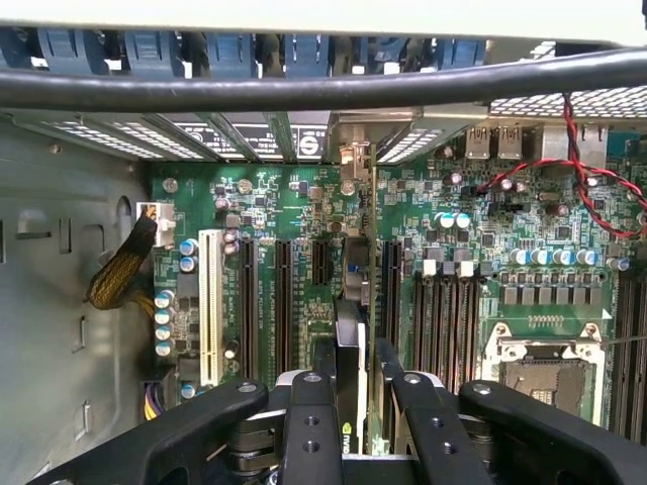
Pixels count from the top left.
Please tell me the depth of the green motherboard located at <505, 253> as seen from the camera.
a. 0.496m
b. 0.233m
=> b.
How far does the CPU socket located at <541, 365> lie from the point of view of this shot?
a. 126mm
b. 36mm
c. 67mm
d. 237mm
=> d.
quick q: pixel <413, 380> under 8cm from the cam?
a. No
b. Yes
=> a.
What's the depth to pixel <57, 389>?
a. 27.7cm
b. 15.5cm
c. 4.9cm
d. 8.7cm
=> b.
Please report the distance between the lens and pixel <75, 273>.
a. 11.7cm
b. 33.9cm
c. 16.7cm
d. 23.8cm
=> c.
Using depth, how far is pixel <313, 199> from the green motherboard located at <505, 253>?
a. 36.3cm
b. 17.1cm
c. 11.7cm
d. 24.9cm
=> c.
